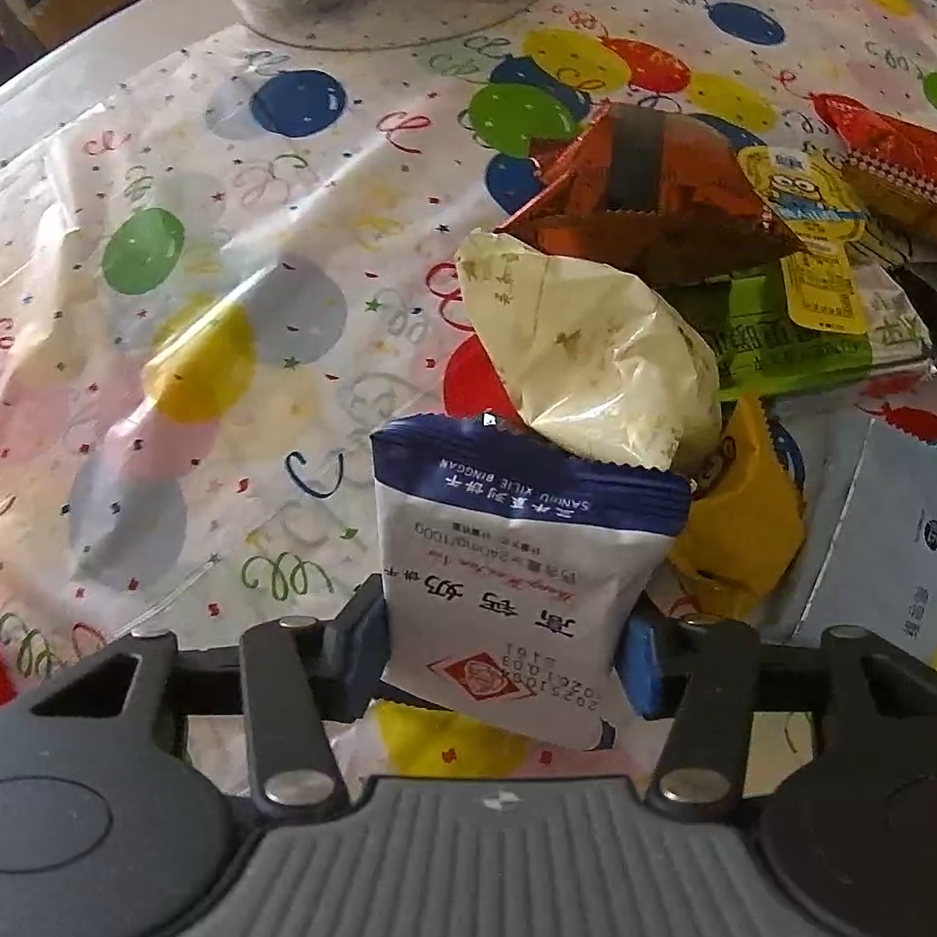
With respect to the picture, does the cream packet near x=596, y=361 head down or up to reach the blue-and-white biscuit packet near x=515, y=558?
down
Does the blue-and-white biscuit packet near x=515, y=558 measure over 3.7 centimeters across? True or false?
True.
